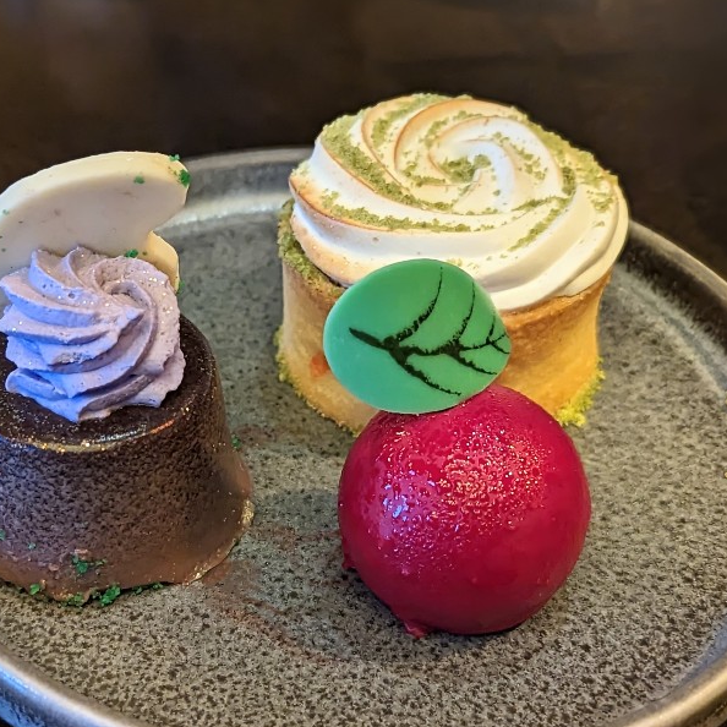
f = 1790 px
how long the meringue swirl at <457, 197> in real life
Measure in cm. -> 7.5 cm
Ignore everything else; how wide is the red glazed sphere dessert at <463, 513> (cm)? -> 4.9 cm
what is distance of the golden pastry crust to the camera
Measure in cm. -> 38.7 cm
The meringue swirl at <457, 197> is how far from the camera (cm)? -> 39.6 cm
